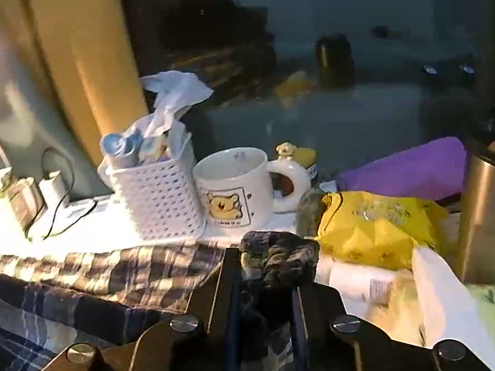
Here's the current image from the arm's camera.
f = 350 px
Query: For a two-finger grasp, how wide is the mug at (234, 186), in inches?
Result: Around 5.2 inches.
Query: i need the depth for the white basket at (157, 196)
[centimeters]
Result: Around 41.8 centimeters.
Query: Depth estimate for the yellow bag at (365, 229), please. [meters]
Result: Around 0.312 meters.
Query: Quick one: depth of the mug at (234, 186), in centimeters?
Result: Around 41.3 centimeters.
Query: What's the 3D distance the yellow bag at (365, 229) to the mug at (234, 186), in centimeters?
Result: Around 16.9 centimeters.
